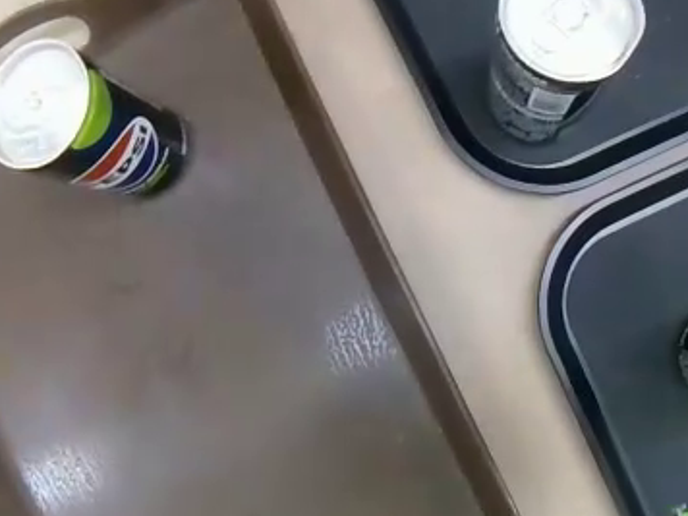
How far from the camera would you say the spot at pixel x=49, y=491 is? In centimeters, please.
37.9 centimeters.
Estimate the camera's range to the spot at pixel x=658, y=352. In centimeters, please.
33.4 centimeters.
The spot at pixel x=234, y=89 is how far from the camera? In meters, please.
0.365 meters.
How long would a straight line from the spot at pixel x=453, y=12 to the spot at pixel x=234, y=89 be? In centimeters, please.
12.1 centimeters.
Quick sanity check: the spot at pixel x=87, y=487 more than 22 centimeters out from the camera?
Yes.
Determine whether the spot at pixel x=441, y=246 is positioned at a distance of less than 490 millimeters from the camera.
Yes.
